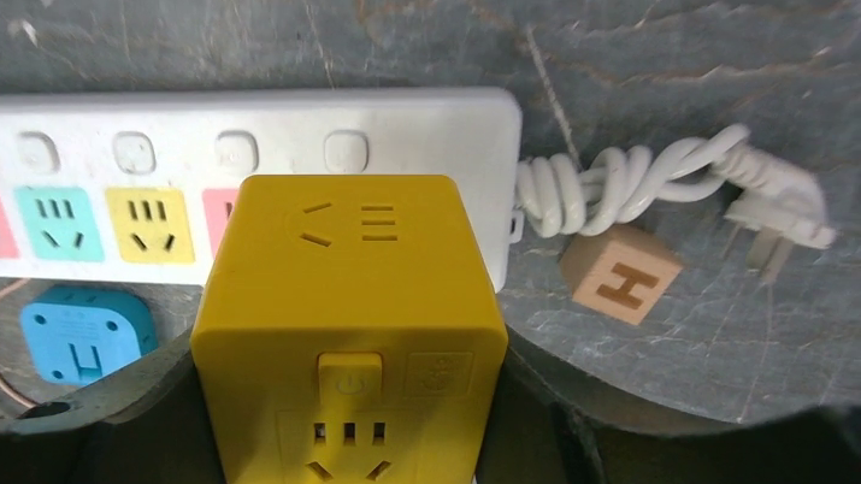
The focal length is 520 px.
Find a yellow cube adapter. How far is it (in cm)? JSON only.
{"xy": [347, 340], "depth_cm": 9.5}
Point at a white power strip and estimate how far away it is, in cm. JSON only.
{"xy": [42, 187], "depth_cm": 21.3}
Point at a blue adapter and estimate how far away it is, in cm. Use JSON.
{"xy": [88, 328], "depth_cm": 26.3}
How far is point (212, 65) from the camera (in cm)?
21.2
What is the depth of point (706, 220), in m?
0.214
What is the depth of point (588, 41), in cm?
19.1
